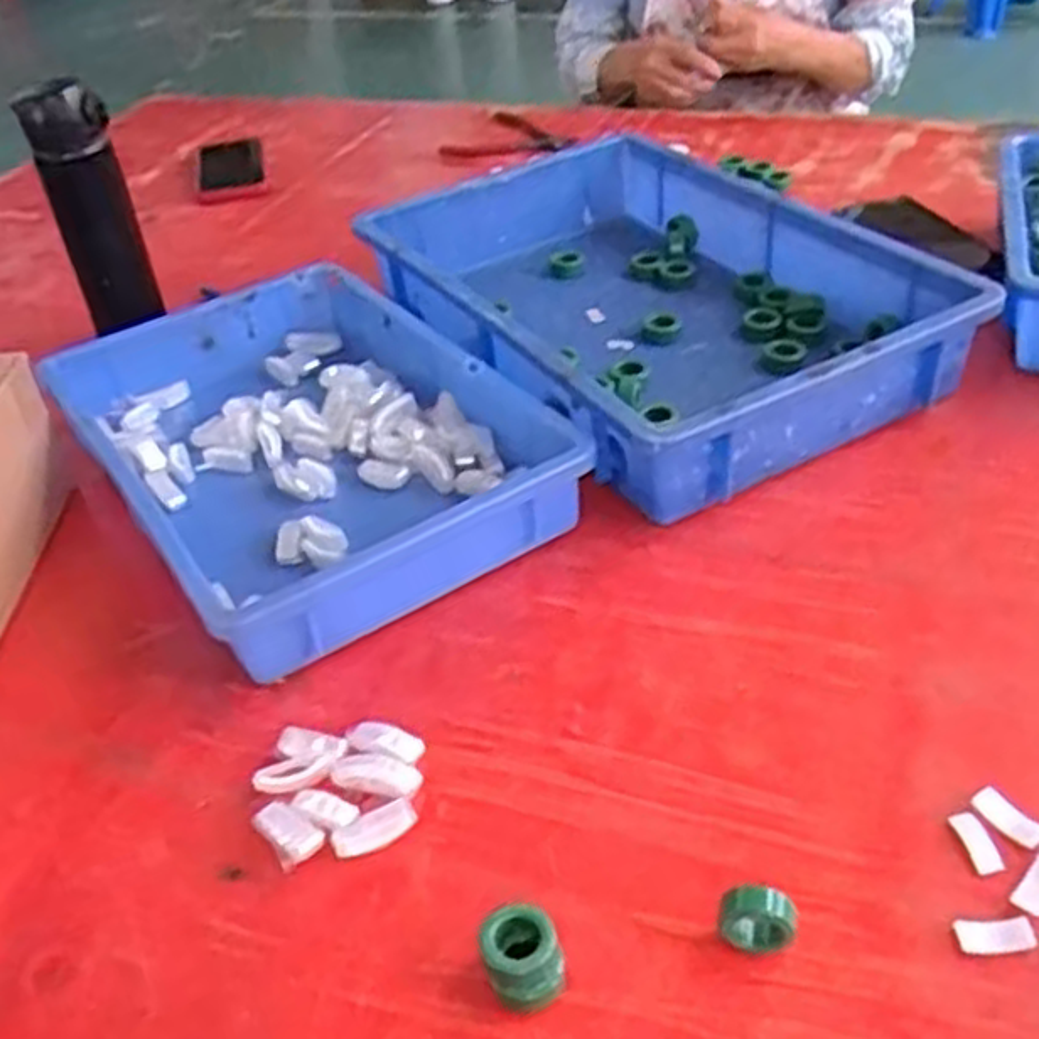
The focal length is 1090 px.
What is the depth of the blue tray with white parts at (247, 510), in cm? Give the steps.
Opposite edges: (203, 626), (582, 435)
Actual size ≈ 28.7 cm
Size in the image = √((582 - 203)² + (626 - 435)²) = 424 px
Distance = focal length × actual size / size in the image = 1090 × 28.7 / 424 = 73.8 cm
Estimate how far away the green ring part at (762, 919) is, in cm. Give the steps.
Opposite edges: (717, 919), (797, 919)
Actual size ≈ 3.2 cm
Size in the image = 797 - 717 = 80 px
Distance = focal length × actual size / size in the image = 1090 × 3.2 / 80 = 43.6 cm
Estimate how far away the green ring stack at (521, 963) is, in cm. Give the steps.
Opposite edges: (521, 902), (521, 1012)
Actual size ≈ 4.4 cm
Size in the image = 1012 - 902 = 110 px
Distance = focal length × actual size / size in the image = 1090 × 4.4 / 110 = 43.6 cm
